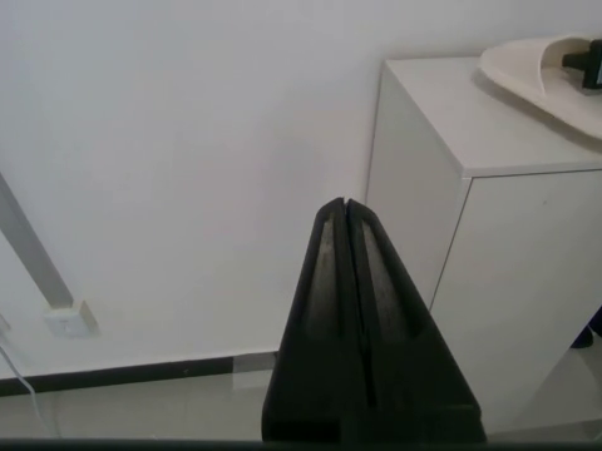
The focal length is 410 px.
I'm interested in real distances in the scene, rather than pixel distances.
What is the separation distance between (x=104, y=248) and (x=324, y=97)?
385 millimetres

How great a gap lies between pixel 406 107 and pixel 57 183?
1.460 feet

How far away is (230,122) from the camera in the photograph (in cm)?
50.9

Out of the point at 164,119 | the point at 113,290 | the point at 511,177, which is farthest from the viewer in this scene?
the point at 113,290

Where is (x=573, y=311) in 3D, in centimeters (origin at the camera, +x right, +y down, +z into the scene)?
(30.8, 9.7, 44.5)

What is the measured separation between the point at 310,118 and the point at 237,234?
211 millimetres

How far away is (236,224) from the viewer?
608mm

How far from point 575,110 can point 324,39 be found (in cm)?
27.1

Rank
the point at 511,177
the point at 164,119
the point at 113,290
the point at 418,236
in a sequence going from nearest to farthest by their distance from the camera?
the point at 511,177
the point at 418,236
the point at 164,119
the point at 113,290

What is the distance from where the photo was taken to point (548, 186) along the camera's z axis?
1.011ft

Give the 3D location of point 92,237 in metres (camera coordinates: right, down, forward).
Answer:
(-0.301, 0.017, 0.590)

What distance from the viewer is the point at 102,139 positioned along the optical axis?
1.647 feet

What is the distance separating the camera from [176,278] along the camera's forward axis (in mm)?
660

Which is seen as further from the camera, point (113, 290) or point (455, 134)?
point (113, 290)

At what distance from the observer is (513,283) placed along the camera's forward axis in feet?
1.270

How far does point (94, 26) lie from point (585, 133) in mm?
477

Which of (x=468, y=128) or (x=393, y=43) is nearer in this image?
(x=468, y=128)

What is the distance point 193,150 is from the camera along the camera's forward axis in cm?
52.6

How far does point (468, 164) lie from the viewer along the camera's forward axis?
290mm

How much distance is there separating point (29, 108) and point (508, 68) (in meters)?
0.512

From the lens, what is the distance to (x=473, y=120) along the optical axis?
338 mm

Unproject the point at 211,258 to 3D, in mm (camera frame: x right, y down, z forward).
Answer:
(-141, 52, 642)

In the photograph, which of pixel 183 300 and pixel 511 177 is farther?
pixel 183 300
